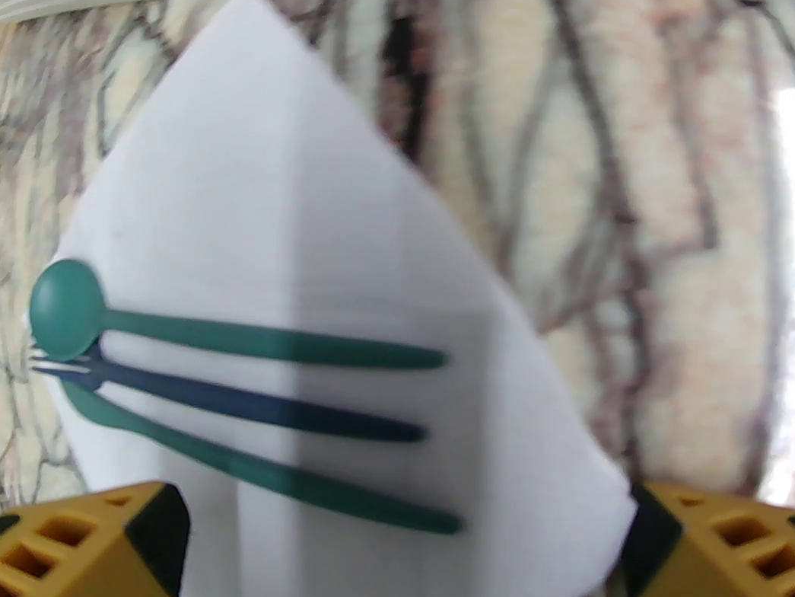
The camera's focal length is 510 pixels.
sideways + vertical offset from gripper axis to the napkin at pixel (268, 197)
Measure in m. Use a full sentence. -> Move the gripper 0.029 m to the left and 0.038 m up.
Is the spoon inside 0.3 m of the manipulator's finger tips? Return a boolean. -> true
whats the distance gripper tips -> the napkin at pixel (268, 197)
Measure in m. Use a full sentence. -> The separation between the fingertips and the napkin measures 0.084 m.
